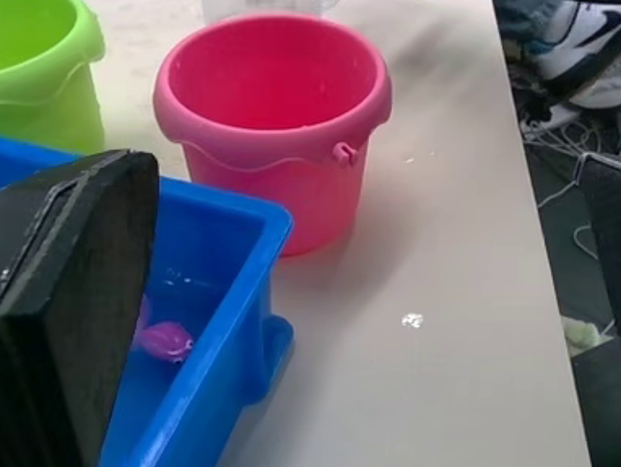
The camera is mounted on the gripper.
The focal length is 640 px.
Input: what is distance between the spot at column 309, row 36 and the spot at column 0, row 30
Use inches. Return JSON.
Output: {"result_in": 7}
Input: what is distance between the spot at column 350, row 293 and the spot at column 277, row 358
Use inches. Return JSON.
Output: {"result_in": 2}
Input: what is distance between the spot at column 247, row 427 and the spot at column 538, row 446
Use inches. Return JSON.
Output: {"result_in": 5}
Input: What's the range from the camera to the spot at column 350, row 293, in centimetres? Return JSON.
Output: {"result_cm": 31}
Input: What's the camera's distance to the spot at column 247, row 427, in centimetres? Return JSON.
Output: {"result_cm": 26}
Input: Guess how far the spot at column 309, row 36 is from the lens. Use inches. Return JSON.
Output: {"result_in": 13}
